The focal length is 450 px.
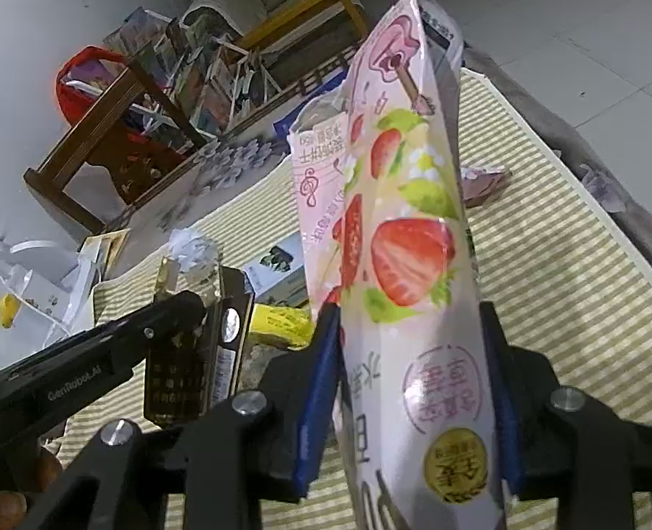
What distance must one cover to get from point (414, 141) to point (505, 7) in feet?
7.913

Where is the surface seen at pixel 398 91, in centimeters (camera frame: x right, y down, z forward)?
(1.8, -4.6, 11.3)

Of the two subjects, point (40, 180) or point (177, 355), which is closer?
point (177, 355)

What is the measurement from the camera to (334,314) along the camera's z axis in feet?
0.368

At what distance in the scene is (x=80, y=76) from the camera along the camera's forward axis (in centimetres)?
110.3

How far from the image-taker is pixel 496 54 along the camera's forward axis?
174.0 centimetres

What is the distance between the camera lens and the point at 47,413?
136 millimetres

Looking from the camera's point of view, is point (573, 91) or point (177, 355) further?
point (573, 91)

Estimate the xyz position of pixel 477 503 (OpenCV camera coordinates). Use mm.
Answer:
(27, 48, 77)

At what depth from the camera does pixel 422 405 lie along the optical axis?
0.271 ft

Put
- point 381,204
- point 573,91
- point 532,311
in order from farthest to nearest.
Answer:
point 573,91
point 532,311
point 381,204

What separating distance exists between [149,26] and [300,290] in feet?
5.638

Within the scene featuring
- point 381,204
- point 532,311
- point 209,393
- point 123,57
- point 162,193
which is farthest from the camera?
point 123,57

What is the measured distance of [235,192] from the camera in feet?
2.089

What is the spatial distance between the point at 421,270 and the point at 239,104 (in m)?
1.617

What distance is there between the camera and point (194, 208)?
2.260 ft

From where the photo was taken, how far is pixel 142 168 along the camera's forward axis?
107.9cm

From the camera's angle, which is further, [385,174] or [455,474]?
[385,174]

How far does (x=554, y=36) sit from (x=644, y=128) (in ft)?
2.478

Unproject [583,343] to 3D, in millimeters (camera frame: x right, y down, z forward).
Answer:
(158, 55, 250)

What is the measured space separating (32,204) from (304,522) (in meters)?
0.930

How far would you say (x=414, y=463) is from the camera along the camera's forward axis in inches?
3.16
